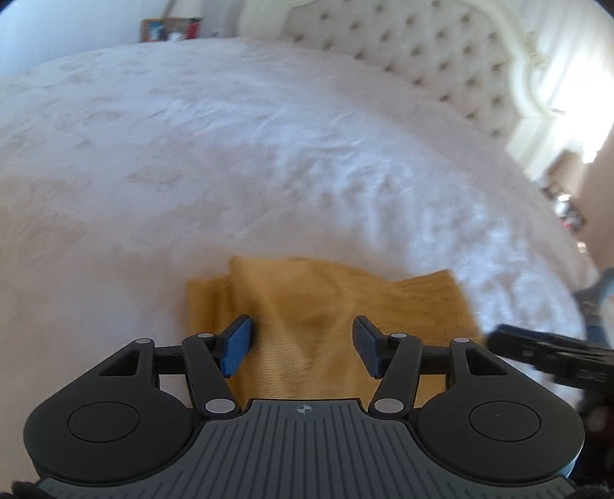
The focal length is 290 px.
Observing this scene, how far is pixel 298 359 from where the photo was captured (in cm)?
12.2

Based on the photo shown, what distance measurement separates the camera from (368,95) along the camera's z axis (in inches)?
30.57

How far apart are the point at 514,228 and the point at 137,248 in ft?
2.018

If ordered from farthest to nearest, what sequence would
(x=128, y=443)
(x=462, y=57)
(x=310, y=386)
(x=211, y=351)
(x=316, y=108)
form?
(x=462, y=57) > (x=316, y=108) > (x=310, y=386) > (x=211, y=351) > (x=128, y=443)

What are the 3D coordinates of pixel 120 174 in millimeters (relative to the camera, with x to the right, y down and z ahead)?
(-143, -64, 179)

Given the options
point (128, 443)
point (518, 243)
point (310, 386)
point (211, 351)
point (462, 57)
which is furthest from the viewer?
point (462, 57)

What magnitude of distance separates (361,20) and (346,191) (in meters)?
1.205

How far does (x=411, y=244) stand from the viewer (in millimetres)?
263

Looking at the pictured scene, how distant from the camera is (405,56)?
0.997m

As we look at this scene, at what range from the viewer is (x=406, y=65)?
3.351 feet

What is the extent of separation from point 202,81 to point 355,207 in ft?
1.230

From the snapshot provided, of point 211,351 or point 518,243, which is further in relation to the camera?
point 518,243

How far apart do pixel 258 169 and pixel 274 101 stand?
26.8 centimetres

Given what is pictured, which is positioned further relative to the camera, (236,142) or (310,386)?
(236,142)

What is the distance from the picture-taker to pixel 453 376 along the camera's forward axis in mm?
72

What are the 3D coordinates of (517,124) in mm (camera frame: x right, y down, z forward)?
(1028, -654, 1001)

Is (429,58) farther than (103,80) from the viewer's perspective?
Yes

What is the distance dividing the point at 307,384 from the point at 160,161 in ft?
0.682

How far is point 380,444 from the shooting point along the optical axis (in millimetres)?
48

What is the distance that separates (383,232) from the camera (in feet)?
0.850

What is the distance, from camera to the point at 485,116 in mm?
1041

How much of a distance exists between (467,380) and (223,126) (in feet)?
1.104

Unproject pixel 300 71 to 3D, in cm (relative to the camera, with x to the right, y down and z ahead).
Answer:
(-2.1, -59.1, 76.6)
